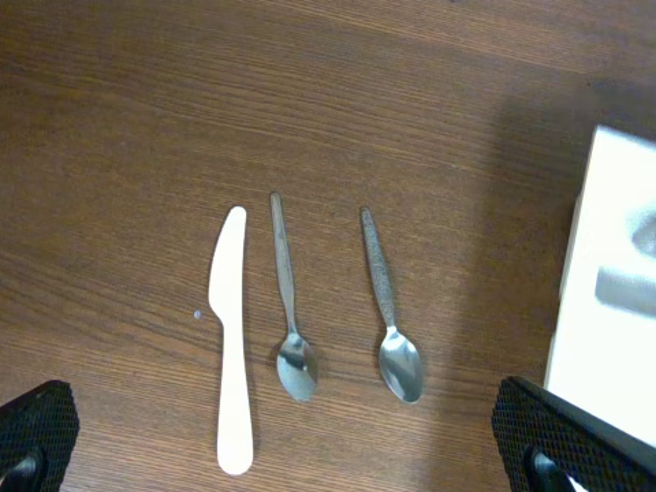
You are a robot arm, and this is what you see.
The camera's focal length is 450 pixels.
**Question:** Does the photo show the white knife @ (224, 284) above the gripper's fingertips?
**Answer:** yes

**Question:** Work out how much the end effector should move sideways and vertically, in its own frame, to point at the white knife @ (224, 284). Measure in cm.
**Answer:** left by 4.3 centimetres, down by 8.5 centimetres

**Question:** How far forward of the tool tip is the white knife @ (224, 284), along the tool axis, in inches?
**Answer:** 7.5 inches

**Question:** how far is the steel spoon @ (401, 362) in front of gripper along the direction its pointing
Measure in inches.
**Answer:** 6.4 inches

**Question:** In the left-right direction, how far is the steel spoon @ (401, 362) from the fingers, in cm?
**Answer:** right by 7.6 centimetres

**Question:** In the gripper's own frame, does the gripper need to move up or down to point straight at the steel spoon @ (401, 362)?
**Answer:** down

